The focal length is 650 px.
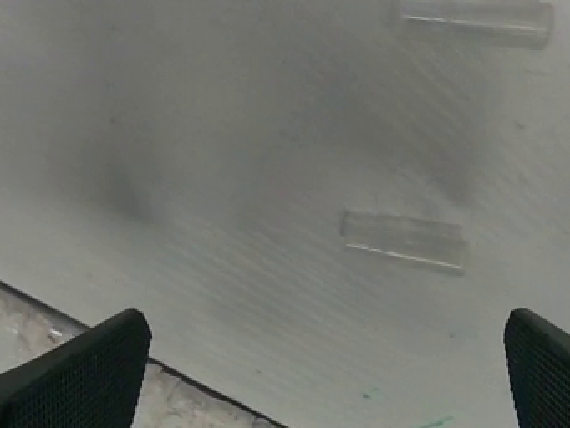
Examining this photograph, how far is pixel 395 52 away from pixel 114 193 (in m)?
0.079

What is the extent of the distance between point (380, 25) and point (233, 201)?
0.190 ft

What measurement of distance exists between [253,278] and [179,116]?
50 millimetres

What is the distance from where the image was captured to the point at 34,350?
19.5 cm

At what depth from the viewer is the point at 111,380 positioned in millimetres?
130

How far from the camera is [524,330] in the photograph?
0.427 ft

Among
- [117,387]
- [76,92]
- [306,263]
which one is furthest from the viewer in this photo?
[306,263]

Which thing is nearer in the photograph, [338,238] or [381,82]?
[381,82]

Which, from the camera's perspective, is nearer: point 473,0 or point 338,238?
point 473,0

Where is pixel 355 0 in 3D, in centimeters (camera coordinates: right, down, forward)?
(1.6, -4.7, 14.4)

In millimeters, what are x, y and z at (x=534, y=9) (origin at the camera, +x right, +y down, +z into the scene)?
(55, -46, 142)

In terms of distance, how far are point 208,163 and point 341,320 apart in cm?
6.1

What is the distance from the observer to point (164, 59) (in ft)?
0.506

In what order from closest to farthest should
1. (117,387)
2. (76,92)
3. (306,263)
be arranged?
(117,387) → (76,92) → (306,263)

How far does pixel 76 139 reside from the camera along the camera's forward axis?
16.6 cm

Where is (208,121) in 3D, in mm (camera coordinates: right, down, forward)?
(-18, -22, 161)

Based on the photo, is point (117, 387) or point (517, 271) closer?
point (117, 387)

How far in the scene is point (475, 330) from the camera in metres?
0.190

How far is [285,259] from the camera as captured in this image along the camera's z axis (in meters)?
0.181

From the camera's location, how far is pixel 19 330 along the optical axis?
0.634ft

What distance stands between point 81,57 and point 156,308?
7.4 centimetres

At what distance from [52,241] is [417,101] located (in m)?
0.104

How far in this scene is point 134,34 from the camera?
152mm
